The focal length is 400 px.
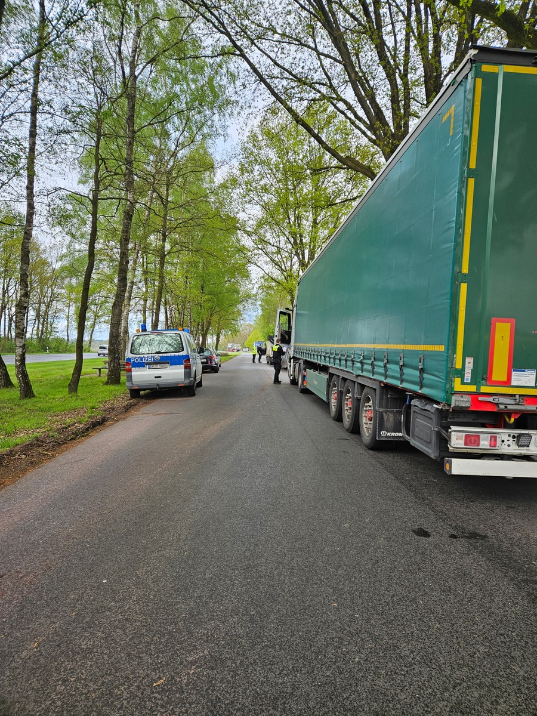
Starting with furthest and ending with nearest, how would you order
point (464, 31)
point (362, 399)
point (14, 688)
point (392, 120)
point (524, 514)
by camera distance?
point (392, 120)
point (464, 31)
point (362, 399)
point (524, 514)
point (14, 688)

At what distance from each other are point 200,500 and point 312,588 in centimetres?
178

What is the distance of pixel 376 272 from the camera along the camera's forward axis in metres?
6.21

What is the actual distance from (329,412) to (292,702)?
865 centimetres

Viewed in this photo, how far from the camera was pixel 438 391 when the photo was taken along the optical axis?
3898 millimetres

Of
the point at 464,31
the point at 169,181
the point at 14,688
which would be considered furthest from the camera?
the point at 169,181

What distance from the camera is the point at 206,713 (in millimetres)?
1715

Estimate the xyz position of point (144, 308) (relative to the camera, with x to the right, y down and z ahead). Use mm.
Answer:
(-7590, -3018, 24406)

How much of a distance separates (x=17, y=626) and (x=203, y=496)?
2.12 m

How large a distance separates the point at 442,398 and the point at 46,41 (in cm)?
1079

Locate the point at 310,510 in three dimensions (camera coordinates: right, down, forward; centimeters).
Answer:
(41, 149, 390)

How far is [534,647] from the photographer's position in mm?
2139

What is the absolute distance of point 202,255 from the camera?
20.0m

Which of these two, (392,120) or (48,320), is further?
(48,320)

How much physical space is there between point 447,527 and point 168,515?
2572 millimetres

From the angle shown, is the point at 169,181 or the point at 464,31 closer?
the point at 464,31

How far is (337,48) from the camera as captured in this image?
11242 mm

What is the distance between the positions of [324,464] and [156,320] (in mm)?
17192

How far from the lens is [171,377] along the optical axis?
472 inches

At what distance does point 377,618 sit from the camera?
2346 millimetres

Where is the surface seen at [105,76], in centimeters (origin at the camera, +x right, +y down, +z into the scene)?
(-432, -745, 1054)

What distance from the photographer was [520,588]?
8.77 ft

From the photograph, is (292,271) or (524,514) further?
(292,271)
